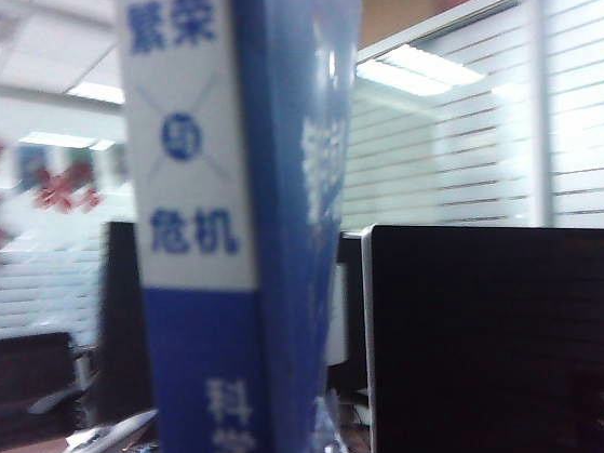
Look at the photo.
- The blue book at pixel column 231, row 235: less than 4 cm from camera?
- Nope.
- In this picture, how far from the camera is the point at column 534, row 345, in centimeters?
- 63.8 cm.
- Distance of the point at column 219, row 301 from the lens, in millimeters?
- 65 mm.
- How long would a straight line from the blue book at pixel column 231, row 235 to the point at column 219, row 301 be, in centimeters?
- 0.9 cm.
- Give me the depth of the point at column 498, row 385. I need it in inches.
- 23.5 in.
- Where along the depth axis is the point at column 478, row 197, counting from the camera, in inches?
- 59.6 in.
